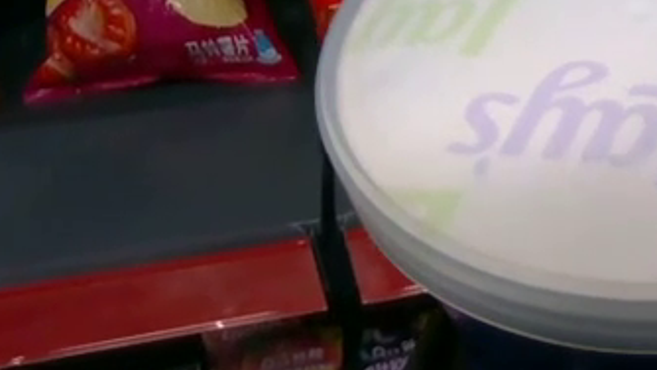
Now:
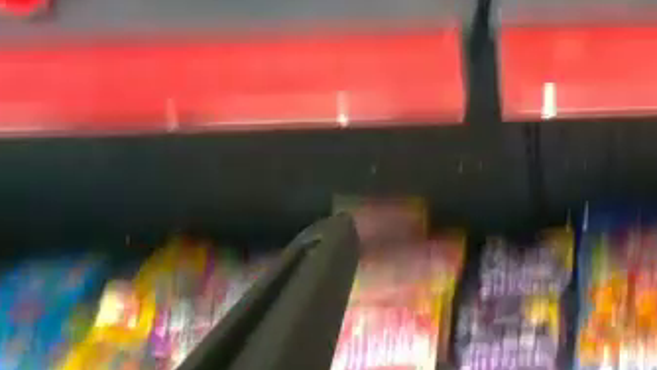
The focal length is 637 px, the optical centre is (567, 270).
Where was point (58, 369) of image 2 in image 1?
out of view
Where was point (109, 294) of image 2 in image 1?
out of view
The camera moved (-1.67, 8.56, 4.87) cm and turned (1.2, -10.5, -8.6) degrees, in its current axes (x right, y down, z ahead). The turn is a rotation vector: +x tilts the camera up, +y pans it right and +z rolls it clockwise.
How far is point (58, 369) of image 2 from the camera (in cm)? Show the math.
In image 1: out of view, so can't triangulate
Depth ≈ 66.0 cm
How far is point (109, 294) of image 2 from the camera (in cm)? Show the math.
In image 1: out of view, so can't triangulate
Depth ≈ 70.7 cm
